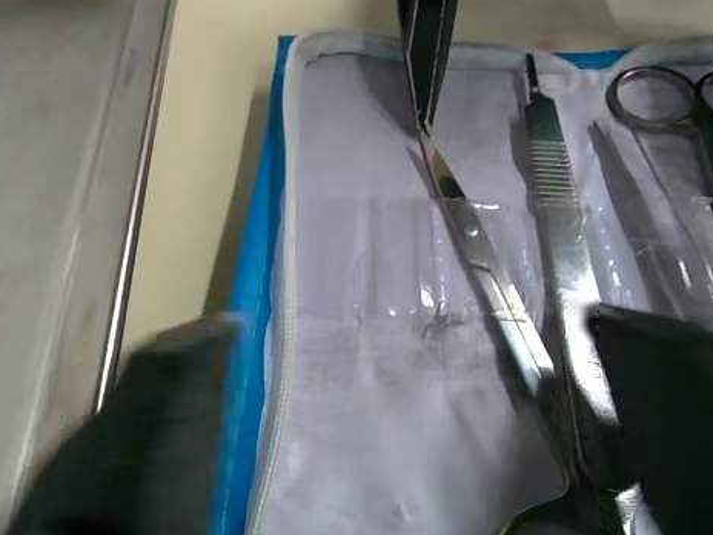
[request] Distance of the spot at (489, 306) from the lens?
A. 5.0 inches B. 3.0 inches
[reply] A
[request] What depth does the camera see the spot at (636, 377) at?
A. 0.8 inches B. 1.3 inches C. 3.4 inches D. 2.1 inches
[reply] C
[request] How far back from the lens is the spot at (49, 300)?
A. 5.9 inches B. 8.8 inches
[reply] A
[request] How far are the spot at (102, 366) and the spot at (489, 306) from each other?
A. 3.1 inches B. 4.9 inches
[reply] A
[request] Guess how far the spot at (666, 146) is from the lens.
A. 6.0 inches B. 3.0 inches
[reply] A
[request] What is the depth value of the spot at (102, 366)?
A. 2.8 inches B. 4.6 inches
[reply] B
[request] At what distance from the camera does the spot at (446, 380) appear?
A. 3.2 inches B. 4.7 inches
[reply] B
